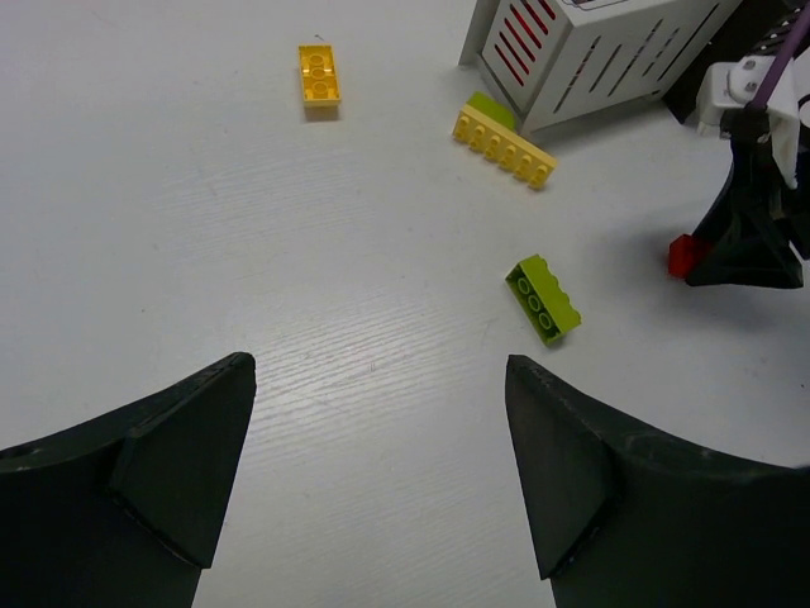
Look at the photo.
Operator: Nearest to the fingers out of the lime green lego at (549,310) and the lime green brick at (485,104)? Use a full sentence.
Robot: For the lime green lego at (549,310) versus the lime green brick at (485,104), the item nearer the tool tip is the lime green lego.
